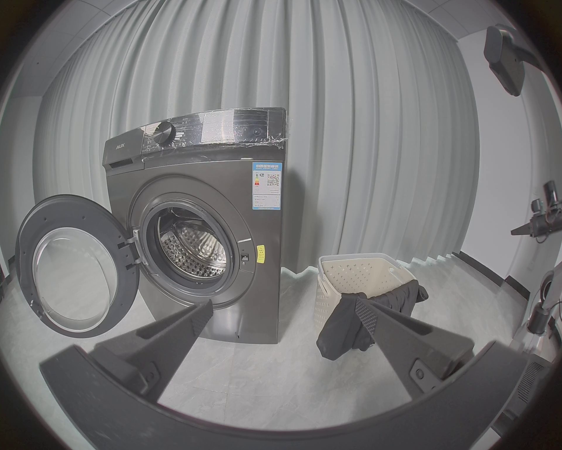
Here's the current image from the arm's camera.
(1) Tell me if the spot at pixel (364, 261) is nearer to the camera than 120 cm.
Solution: Yes.
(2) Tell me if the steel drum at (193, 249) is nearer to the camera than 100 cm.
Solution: Yes.
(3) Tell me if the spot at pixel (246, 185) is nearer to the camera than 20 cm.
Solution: No.
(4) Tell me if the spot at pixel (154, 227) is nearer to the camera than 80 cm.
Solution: Yes.
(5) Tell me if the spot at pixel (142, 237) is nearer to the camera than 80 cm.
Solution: Yes.
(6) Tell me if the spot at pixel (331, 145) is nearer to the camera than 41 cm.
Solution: No.
